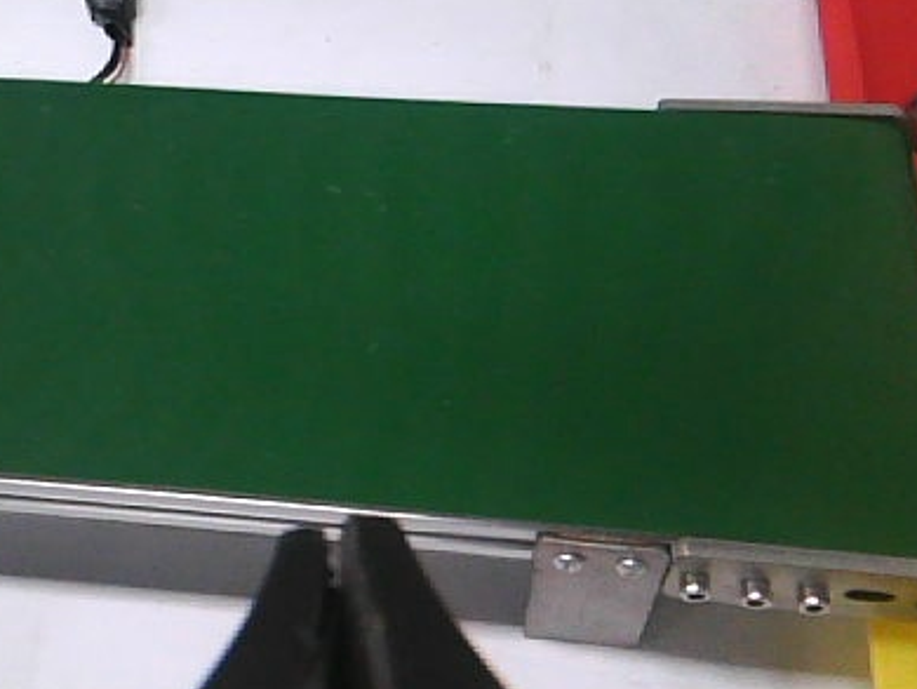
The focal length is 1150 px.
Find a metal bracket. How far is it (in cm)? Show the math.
Pixel: (593, 584)
Edge pixels: (532, 581), (658, 596)
Size in the image = √((658 - 532)² + (596 - 581)²) = 127 px
True size ≈ 3.3 cm
Distance = focal length · true size / size in the image = 1150 · 3.3 / 127 = 29.9 cm
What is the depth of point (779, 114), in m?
0.37
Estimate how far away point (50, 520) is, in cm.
32.6
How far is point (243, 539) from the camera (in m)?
0.32
